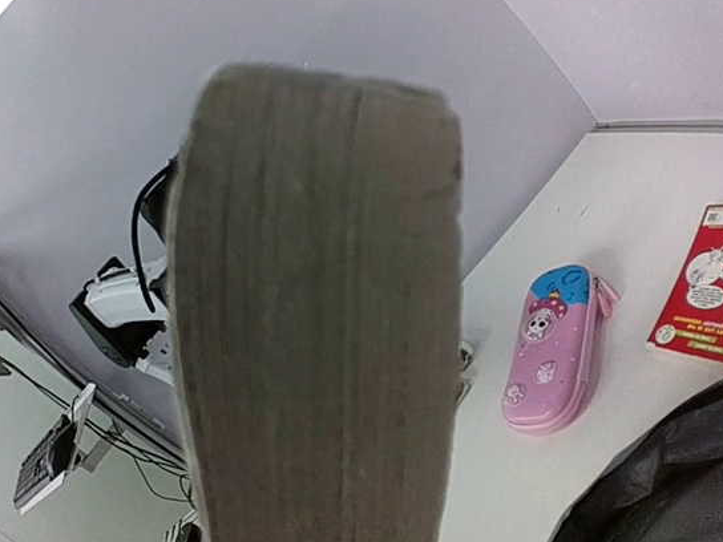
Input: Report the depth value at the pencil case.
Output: 474mm
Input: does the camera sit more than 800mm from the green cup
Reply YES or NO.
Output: green cup not found
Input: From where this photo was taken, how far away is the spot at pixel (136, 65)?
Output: 629mm
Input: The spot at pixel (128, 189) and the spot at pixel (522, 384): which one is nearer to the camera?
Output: the spot at pixel (522, 384)
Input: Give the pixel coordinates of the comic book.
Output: (709, 283)
